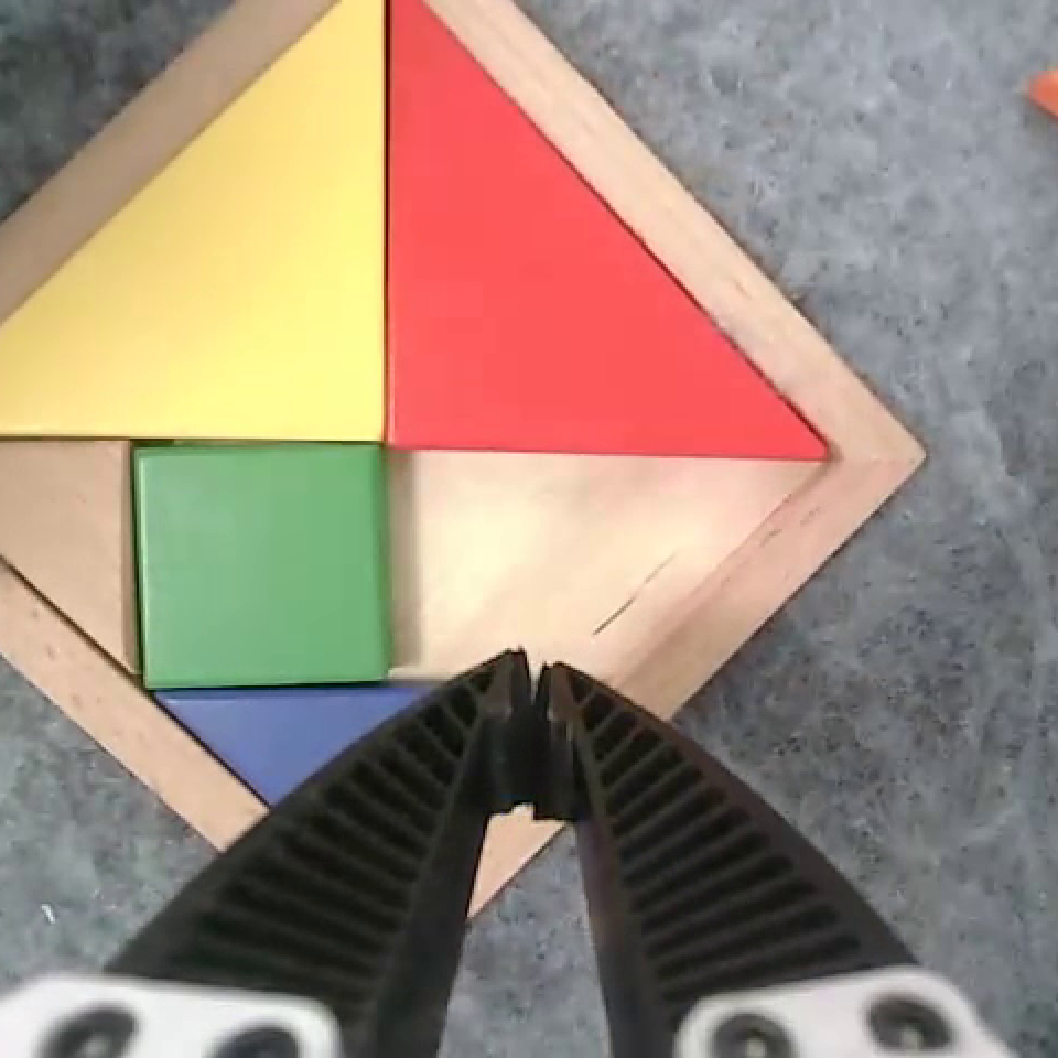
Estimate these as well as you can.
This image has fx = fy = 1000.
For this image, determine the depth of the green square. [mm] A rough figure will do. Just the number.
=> 154
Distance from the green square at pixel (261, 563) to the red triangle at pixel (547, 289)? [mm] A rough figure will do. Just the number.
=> 61
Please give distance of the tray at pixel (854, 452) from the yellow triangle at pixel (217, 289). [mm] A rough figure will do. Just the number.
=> 103
